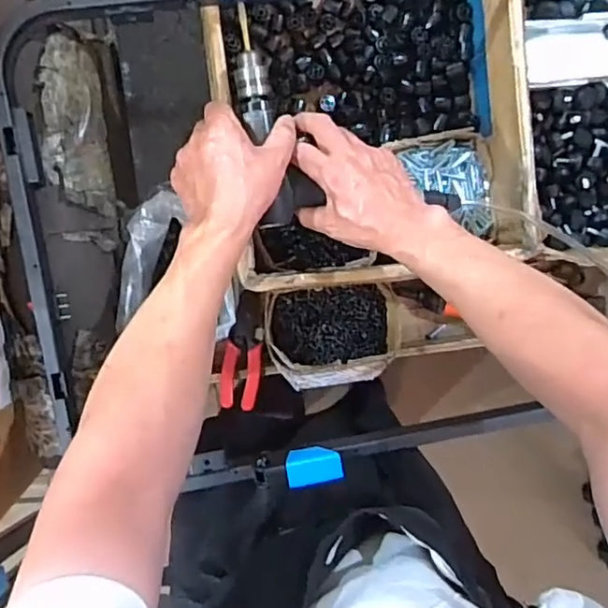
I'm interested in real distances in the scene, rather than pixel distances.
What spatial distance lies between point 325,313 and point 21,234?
393 mm

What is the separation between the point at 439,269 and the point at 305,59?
401 mm

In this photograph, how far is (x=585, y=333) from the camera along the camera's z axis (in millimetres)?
456

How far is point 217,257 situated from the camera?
499 millimetres

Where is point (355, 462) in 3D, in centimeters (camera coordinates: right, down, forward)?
(6.1, 18.5, 69.0)

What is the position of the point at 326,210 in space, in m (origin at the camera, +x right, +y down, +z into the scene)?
(0.023, -0.093, 0.590)

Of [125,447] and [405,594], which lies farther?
[125,447]

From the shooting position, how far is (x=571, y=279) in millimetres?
913

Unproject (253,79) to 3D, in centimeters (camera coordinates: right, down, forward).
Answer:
(-4.9, -22.0, 58.0)

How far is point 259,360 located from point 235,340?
45 millimetres

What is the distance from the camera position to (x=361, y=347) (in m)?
0.809

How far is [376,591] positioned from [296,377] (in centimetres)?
42.4

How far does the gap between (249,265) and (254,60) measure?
204 millimetres

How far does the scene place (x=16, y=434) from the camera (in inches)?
25.32

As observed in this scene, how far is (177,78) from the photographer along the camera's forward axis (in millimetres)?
1012

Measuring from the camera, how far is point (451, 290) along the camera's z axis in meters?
0.527

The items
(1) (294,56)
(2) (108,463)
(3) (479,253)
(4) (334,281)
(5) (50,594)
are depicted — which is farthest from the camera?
(1) (294,56)

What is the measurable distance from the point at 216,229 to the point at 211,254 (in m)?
0.025

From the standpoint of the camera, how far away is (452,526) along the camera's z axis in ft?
2.575

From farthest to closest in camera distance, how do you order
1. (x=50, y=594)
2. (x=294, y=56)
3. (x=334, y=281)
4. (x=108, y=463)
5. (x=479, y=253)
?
(x=294, y=56)
(x=334, y=281)
(x=479, y=253)
(x=108, y=463)
(x=50, y=594)

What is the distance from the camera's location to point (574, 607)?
0.340 meters

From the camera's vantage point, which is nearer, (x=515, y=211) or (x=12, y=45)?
(x=12, y=45)

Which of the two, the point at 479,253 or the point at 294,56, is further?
the point at 294,56
